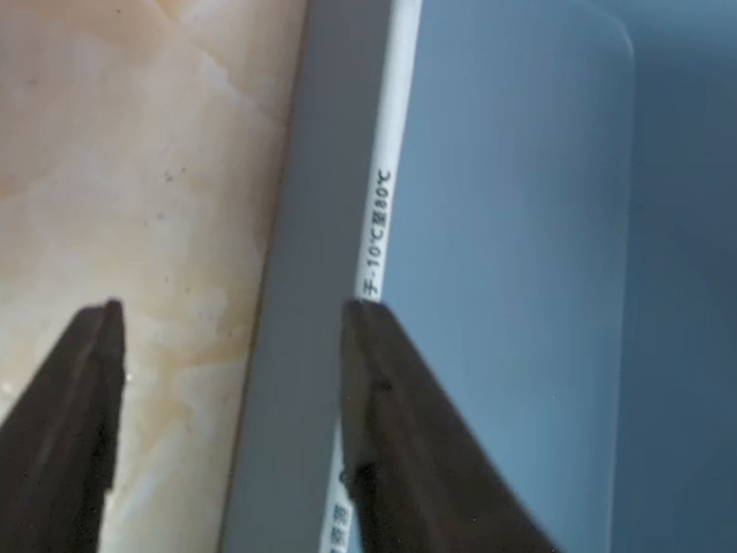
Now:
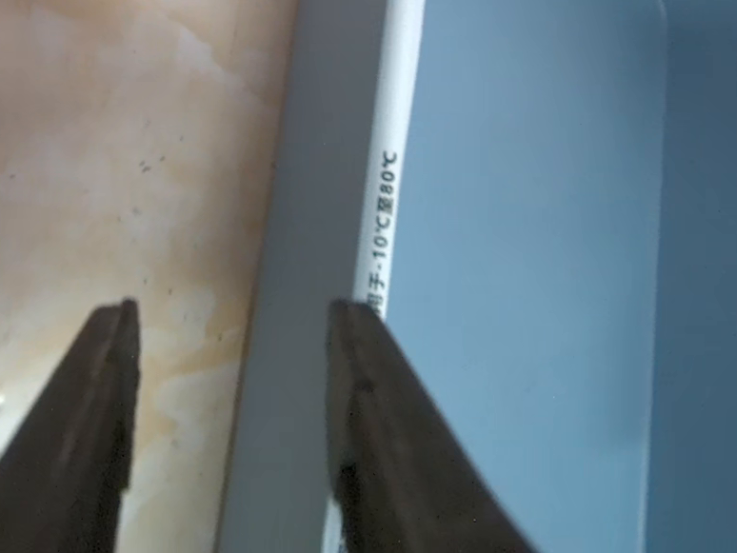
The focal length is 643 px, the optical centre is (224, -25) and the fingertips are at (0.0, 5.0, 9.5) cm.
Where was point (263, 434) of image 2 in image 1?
[269, 420]
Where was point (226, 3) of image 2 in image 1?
[241, 32]
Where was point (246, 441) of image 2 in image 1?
[252, 430]
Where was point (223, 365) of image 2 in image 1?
[232, 360]
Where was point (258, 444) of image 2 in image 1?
[264, 429]
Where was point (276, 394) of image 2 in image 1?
[282, 384]
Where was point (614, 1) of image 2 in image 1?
[587, 41]
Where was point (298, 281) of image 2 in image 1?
[302, 285]
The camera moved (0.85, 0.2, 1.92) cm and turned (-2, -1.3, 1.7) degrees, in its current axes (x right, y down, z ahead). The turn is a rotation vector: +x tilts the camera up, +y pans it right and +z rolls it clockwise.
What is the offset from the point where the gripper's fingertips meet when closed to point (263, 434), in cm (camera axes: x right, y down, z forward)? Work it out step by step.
Match in image 1: (269, 420)
Lens distortion: small
Without the rotation = (269, 420) rotated by (2, 1.3, -1.7) degrees = (295, 387)
Shift in y = 387 − 434 = -47 px
Pixels from centre = 387 − (-25) = 412 px
Depth = (focal length × move down − pixels from centre × move ahead) ÷ shift = (643 × 0.2 − 412 × 1.92) ÷ (-47) = (128.6 − 791.04) ÷ (-47) = -662.44 ÷ (-47) = 14.1 cm
Right of the camera ≈ 0.8 cm
Down from the camera ≈ 9.4 cm
Offset = (right, down, depth) − fingertips = (0.8, 9.4, 14.1) − (0.0, 5.0, 9.5) = (0.8, 4.4, 4.6) cm
Is that point where the fingertips would close? no
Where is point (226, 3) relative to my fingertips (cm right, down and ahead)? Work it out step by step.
Match in image 1: (241, 32)
Lens distortion: small
Without the rotation = (241, 32) rotated by (2, 1.3, -1.7) degrees = (257, 9)
Shift in x = 257 − 226 = 31 px
Pixels from centre = 257 − 224 = 33 px
Depth = (focal length × move right − pixels from centre × move ahead) ÷ shift = (643 × 0.85 − 33 × 1.92) ÷ 31 = (546.55 − 63.36) ÷ 31 = 483.19 ÷ 31 = 15.6 cm
Right of the camera = (x − centre x) × depth ÷ focal length = (226 − 224) × 15.6 ÷ 643 = 0.0 cm
Down from the camera = (y − centre y) × depth ÷ focal length = (3 − (-25)) × 15.6 ÷ 643 = 0.7 cm
Offset = (right, down, depth) − fingertips = (0.0, 0.7, 15.6) − (0.0, 5.0, 9.5) = (0.0, -4.3, 6.1) cm
Is that point where the fingertips would close? no
